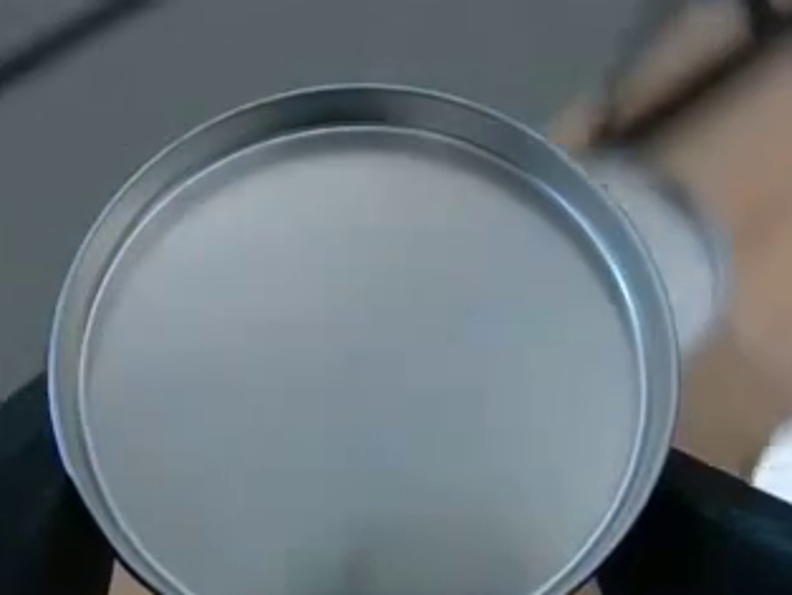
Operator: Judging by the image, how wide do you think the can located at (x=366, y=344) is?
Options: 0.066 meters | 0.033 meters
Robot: 0.066 meters
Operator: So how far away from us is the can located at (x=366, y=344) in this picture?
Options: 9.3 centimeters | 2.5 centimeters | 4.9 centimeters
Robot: 9.3 centimeters
